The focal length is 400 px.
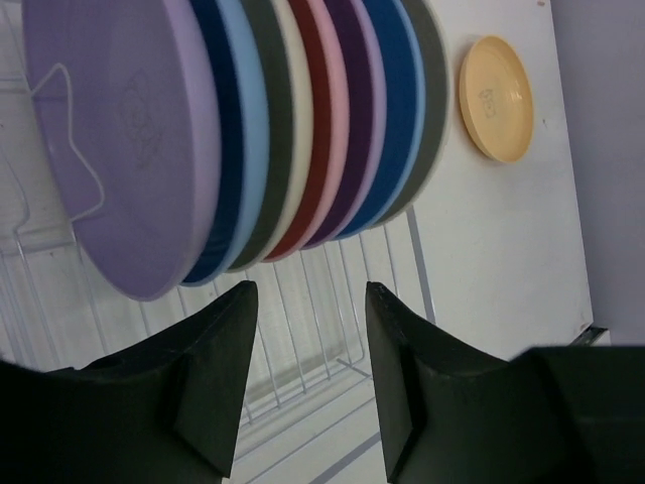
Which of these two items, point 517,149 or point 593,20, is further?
point 593,20

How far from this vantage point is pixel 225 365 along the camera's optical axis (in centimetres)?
10.5

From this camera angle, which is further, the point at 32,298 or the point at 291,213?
the point at 32,298

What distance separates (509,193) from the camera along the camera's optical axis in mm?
658

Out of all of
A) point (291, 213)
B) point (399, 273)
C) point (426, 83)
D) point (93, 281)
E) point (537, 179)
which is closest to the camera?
point (291, 213)

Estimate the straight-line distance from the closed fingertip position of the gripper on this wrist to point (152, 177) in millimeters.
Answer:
96

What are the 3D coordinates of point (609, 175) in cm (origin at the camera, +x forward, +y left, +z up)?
(79.6, -58.1, 14.6)

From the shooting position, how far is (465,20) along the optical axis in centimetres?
59.6

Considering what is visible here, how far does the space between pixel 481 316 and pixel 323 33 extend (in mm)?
526

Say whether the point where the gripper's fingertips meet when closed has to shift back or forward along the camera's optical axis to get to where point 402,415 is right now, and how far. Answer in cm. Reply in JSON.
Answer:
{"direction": "back", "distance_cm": 7.0}

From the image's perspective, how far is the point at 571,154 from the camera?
829 millimetres

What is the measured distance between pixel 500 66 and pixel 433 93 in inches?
19.56

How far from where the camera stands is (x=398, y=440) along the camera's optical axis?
0.278 feet

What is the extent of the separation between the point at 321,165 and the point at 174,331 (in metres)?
0.126

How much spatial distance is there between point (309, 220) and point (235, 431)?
4.94 inches

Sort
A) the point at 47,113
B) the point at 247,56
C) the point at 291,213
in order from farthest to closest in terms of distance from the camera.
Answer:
the point at 47,113
the point at 291,213
the point at 247,56

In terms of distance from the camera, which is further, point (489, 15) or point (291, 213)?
point (489, 15)

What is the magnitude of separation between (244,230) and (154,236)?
0.045m

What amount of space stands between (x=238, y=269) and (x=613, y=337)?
3.166 feet

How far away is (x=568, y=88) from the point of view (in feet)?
2.685

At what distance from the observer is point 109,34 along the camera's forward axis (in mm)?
184

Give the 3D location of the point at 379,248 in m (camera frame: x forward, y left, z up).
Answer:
(0.477, -0.066, -0.001)

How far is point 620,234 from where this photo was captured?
0.805m

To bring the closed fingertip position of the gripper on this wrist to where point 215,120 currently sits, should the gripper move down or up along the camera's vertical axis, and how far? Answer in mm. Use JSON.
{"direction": "up", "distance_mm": 68}

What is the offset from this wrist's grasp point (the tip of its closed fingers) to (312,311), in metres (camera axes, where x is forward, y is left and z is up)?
(0.267, 0.007, -0.051)

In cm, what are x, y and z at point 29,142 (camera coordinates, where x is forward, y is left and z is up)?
(27.5, 20.9, 7.4)

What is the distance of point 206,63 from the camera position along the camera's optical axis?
6.09 inches
